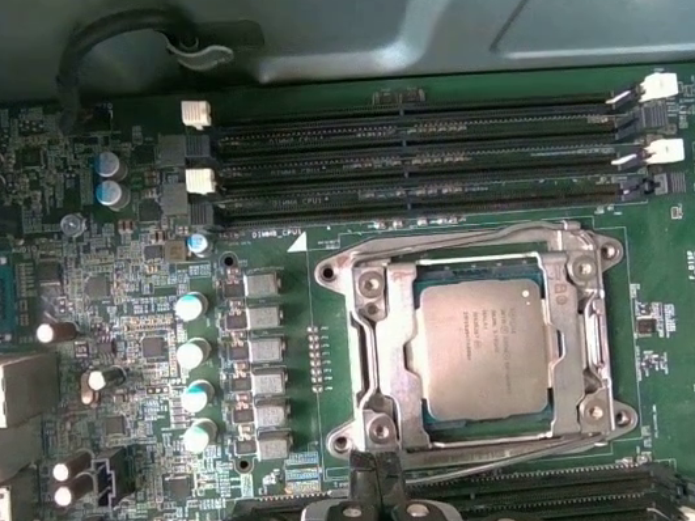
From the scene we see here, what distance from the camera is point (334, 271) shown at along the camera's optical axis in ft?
0.558

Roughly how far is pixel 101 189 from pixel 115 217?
12mm

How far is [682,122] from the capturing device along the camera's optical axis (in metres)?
0.177

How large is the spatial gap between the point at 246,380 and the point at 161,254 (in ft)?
0.162

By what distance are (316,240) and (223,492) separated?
0.087 meters

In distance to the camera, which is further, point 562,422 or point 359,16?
point 562,422

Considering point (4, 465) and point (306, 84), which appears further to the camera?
point (306, 84)

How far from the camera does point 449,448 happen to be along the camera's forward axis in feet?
0.544

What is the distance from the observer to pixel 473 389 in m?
0.162

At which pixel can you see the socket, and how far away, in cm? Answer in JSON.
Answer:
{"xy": [500, 441], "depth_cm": 16.5}

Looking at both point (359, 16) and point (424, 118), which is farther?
point (424, 118)

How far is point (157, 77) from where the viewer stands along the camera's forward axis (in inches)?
6.42

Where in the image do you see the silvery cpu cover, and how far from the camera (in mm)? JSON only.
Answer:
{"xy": [381, 343], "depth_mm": 163}

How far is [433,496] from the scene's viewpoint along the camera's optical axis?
16.4cm

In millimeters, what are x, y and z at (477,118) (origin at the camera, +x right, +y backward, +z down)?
(43, -171, -47)

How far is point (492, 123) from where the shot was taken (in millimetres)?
172

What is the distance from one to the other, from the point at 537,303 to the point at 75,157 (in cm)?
15.7

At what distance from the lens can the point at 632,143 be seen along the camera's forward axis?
6.66 inches

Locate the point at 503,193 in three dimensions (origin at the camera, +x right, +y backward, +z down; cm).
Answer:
(5.1, -17.1, -2.2)
